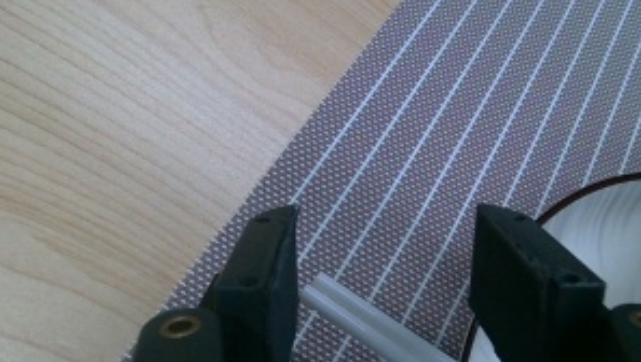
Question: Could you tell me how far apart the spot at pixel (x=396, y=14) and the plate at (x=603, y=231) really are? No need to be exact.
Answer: 0.11 meters.

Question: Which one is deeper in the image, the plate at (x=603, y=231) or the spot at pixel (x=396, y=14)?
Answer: The spot at pixel (x=396, y=14).

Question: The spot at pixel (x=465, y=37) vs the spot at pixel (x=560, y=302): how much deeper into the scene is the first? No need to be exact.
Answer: 0.13 meters.

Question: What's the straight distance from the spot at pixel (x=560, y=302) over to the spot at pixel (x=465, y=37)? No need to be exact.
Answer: 0.15 meters.

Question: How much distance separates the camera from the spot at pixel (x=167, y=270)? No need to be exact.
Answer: 0.14 meters.

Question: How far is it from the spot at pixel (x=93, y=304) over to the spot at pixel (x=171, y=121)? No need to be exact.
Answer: 0.06 meters.

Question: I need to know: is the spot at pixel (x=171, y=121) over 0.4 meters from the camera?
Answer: No.

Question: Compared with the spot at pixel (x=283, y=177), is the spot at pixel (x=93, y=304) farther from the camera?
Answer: No.

